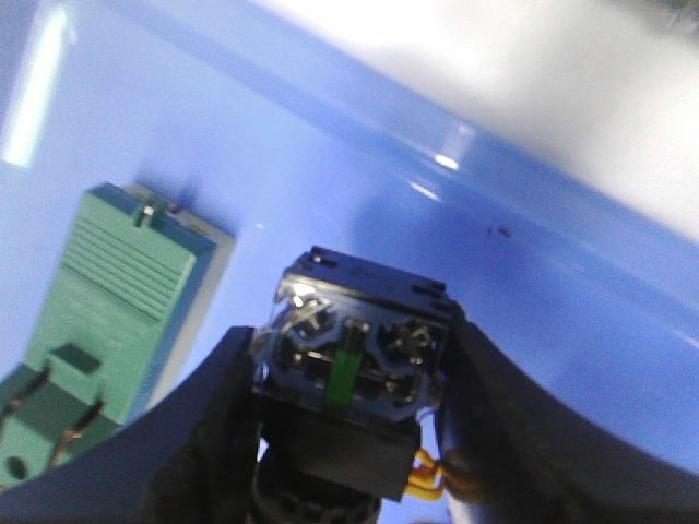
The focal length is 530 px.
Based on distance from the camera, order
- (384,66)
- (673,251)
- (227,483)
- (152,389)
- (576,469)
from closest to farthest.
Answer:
1. (576,469)
2. (227,483)
3. (673,251)
4. (384,66)
5. (152,389)

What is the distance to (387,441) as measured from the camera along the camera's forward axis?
0.10 m

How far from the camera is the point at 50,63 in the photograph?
19.9cm

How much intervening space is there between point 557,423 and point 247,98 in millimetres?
144

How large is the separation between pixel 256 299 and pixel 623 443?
0.14m

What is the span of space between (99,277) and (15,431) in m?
0.06

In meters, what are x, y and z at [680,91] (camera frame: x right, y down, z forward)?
(0.096, -0.043, 0.157)

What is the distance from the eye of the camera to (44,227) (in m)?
0.21

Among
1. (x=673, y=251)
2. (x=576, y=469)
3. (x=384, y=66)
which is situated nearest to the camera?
(x=576, y=469)

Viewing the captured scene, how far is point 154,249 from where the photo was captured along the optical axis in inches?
6.75

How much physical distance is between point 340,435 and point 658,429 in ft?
0.41

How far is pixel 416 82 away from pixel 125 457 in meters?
0.14

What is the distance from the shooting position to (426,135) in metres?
0.14

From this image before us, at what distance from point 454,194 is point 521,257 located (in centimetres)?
2.9

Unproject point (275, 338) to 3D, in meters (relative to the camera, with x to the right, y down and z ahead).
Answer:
(-0.015, 0.020, 0.108)

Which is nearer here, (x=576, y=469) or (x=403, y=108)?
(x=576, y=469)

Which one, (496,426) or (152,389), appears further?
(152,389)

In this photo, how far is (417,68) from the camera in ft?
0.56

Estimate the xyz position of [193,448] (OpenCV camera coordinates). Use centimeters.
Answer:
(-2.2, 3.0, 7.6)

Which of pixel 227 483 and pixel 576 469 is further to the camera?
pixel 227 483

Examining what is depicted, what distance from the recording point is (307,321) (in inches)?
4.27

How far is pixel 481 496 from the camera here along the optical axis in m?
0.09

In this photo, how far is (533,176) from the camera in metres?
0.14
